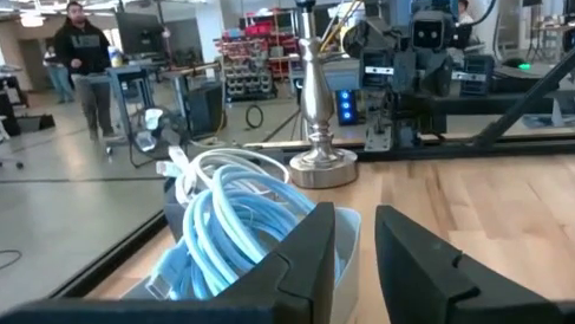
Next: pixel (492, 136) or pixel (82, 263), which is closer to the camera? pixel (492, 136)
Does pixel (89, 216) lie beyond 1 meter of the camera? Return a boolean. true
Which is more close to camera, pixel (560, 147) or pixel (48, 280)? pixel (560, 147)
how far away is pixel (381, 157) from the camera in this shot approx. 0.54 meters
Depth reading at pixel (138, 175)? approx. 2.82 meters
